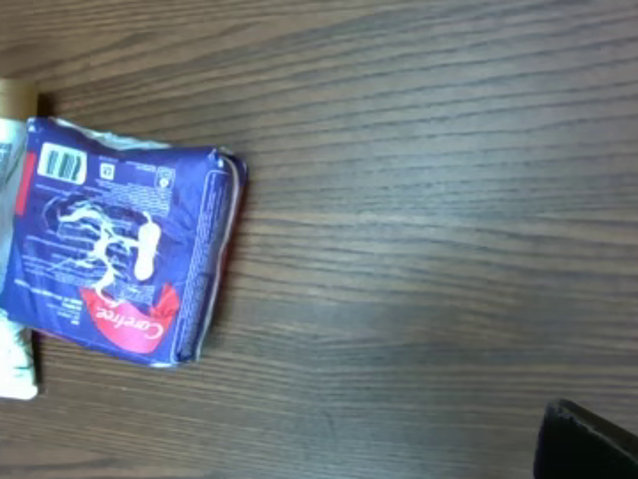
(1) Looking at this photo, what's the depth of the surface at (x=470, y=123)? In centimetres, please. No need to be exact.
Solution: 34 centimetres
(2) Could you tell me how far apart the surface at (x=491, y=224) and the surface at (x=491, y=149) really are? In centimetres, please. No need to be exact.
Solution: 4 centimetres
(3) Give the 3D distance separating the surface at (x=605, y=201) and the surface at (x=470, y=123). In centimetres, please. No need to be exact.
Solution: 8 centimetres
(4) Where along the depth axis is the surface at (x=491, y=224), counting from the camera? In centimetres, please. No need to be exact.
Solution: 33 centimetres
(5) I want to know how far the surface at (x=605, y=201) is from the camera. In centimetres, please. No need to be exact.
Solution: 32 centimetres
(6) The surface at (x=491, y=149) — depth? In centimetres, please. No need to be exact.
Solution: 33 centimetres
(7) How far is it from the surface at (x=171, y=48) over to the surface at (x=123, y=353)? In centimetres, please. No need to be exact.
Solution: 20 centimetres
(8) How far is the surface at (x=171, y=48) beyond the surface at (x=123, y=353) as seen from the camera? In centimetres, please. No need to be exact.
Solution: 5 centimetres
